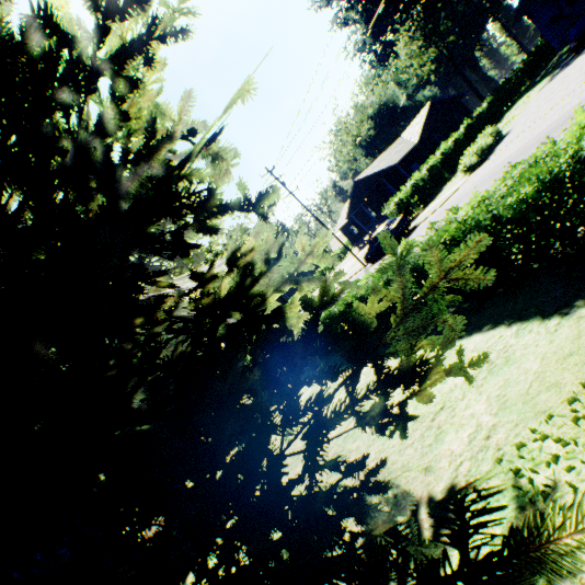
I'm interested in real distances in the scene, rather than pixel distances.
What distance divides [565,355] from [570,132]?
334 centimetres

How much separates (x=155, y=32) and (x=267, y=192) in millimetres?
1730

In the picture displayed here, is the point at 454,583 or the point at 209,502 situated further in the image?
the point at 209,502

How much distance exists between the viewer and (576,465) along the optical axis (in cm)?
321

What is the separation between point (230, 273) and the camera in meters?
5.00

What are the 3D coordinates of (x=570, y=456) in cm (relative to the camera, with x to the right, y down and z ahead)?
(268, 159, 327)

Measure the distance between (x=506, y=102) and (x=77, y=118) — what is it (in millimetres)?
46576

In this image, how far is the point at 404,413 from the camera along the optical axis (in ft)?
9.52

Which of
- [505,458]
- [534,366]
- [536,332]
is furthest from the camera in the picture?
[536,332]

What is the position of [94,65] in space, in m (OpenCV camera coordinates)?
(-1.87, -2.14, 3.48)

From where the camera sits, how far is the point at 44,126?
137 inches

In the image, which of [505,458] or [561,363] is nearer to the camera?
[505,458]

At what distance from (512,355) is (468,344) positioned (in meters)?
1.28

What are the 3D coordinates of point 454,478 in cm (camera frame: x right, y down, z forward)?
(203, 234, 424)

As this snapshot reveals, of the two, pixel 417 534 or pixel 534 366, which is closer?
pixel 417 534

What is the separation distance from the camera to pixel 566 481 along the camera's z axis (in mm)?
3078

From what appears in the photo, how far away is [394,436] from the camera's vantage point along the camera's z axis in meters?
6.03

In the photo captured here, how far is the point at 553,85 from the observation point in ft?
79.6

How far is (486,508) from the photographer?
107 centimetres

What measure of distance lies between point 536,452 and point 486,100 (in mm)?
44248

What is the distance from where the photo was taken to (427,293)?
112 inches

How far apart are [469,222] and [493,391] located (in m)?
3.12

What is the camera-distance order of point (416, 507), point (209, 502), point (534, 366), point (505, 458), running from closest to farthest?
1. point (209, 502)
2. point (505, 458)
3. point (416, 507)
4. point (534, 366)
